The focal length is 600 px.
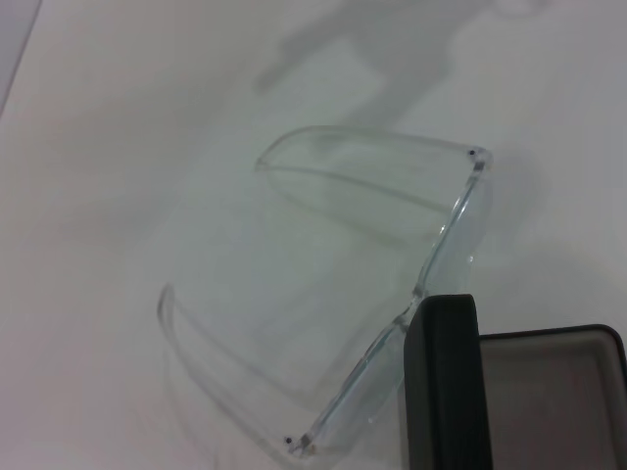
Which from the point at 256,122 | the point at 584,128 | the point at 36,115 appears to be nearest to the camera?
the point at 584,128

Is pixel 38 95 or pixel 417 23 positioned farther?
pixel 38 95

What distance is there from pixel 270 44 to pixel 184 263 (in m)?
0.165

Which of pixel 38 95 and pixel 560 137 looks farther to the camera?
pixel 38 95

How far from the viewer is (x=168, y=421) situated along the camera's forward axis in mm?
335

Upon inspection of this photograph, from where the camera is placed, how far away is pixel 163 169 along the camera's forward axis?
41.4 centimetres

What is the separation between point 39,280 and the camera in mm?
419

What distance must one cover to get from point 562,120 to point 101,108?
12.71 inches

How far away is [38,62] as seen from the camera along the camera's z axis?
503mm

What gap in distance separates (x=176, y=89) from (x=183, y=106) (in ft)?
0.055

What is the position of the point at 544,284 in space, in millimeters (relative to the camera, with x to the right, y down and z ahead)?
(118, 23, 299)

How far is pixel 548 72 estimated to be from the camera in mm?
342

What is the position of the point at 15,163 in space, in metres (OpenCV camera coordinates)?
(-0.227, -0.058, 0.470)

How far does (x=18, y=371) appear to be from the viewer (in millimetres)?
395

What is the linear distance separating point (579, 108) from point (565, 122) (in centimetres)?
1.1

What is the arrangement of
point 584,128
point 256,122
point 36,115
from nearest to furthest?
point 584,128 → point 256,122 → point 36,115

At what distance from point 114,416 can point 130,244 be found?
111 mm

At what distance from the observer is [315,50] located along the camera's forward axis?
1.304 feet

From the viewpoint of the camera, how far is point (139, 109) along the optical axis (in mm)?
440

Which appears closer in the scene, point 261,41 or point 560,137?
point 560,137

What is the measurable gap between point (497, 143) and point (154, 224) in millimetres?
222

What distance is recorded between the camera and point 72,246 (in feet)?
1.375

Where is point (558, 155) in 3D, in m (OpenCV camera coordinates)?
(0.135, -0.044, 0.322)
